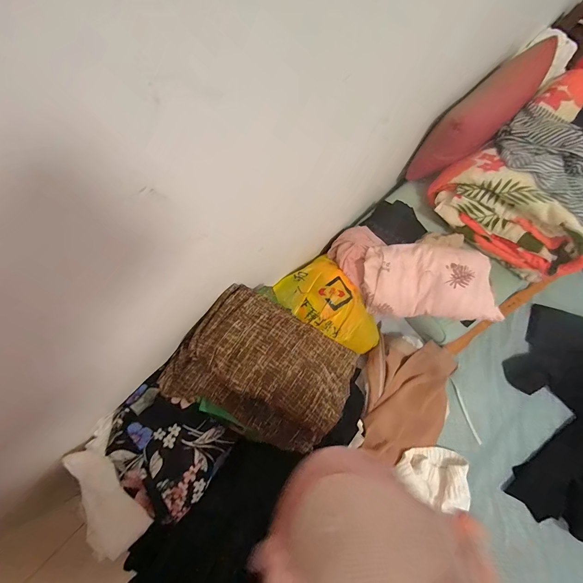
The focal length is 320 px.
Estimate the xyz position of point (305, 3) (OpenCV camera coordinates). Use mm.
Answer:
(20, -409, 449)

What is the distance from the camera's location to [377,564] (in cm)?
19.1

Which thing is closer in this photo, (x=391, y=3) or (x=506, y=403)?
(x=391, y=3)

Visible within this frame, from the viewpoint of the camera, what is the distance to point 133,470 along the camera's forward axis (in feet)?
1.51

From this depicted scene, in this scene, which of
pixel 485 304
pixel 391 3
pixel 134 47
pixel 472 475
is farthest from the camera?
pixel 472 475

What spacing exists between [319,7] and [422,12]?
0.686 feet

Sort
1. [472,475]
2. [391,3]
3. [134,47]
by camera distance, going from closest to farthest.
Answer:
1. [134,47]
2. [391,3]
3. [472,475]

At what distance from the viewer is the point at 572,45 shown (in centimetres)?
83.5

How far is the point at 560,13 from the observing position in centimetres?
85.1

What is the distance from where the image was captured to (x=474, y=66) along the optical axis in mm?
673

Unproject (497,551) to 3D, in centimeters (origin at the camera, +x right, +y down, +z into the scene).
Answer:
(47.3, 59.9, 72.9)

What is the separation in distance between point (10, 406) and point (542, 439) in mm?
1059

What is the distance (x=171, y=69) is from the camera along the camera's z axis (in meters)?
0.37

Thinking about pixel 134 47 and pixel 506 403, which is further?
pixel 506 403

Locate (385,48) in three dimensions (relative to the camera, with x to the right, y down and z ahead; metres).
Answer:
(0.162, -0.419, 0.546)

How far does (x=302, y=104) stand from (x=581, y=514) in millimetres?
1076

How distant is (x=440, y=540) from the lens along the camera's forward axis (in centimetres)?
19.8

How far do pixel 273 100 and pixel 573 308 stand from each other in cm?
93.8

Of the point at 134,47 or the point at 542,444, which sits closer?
the point at 134,47

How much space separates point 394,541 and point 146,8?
486 mm

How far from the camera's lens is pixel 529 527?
735 millimetres

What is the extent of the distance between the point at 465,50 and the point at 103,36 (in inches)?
26.24

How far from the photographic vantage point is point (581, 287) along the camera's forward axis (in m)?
0.84
